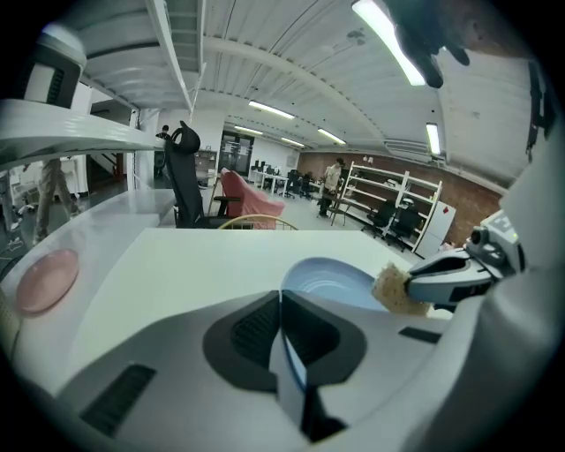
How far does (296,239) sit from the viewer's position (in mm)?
372

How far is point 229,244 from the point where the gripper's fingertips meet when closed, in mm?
213

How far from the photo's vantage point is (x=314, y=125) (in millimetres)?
3869

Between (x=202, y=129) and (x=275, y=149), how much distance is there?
2837mm

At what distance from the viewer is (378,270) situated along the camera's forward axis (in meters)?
0.305

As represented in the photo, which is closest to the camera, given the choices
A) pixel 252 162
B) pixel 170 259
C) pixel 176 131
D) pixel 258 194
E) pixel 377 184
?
pixel 170 259

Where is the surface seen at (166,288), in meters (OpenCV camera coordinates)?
(-0.167, 0.091, 0.149)

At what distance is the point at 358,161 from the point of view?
4386 mm

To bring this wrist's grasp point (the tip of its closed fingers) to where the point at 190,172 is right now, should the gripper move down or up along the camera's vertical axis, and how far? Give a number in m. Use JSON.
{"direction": "up", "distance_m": 0.412}

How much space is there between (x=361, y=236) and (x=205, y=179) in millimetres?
4801

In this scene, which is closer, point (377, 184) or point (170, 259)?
point (170, 259)

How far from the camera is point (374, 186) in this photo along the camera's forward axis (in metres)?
3.996

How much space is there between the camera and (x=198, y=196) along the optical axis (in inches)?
34.62

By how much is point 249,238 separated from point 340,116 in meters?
4.224

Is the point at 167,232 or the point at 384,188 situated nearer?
the point at 167,232

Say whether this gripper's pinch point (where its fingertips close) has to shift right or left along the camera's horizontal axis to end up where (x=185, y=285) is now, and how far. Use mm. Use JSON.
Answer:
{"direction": "left", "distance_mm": 150}

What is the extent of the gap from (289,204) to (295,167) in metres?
2.362

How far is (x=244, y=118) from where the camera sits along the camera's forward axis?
13.708 ft

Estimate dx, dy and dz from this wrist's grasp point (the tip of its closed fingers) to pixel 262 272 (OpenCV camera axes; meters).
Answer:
(-0.041, 0.030, 0.123)

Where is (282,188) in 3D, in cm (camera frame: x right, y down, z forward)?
(8.3, -155.7, 538.7)

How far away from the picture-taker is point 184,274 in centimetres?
18.3

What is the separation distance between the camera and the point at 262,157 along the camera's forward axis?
4.993 meters

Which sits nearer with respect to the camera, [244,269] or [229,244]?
[244,269]

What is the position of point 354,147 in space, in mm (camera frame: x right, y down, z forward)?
(2982, -3182, 4565)

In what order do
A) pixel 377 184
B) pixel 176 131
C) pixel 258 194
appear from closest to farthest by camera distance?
1. pixel 176 131
2. pixel 258 194
3. pixel 377 184

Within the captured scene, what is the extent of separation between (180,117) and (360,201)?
6571 millimetres

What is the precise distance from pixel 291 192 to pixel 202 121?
13.767ft
